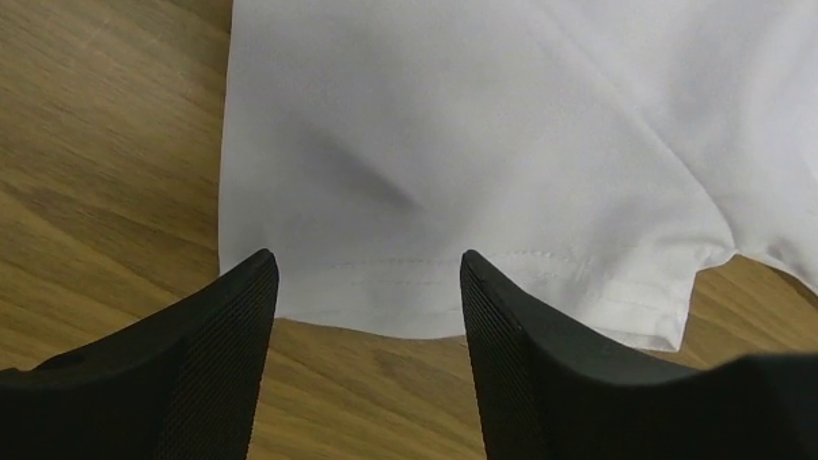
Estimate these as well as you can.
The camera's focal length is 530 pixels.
to reach the cloth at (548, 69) do the jaws go right? True or false?

True

How far does the arm still need to advance before the fingertips are even with the cloth (mm)? No need to be exact.

46mm

